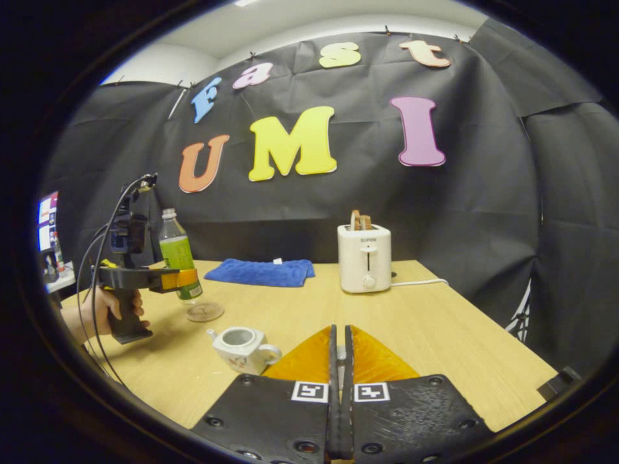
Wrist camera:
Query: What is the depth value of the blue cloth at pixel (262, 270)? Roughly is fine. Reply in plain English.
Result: Measured from the camera, the blue cloth at pixel (262, 270) is 0.68 m away.
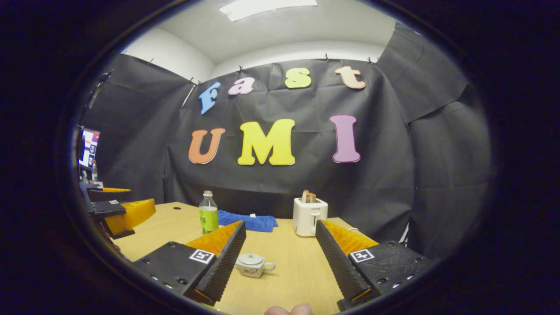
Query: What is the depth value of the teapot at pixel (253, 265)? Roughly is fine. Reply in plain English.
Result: Measured from the camera, the teapot at pixel (253, 265) is 0.24 m away.
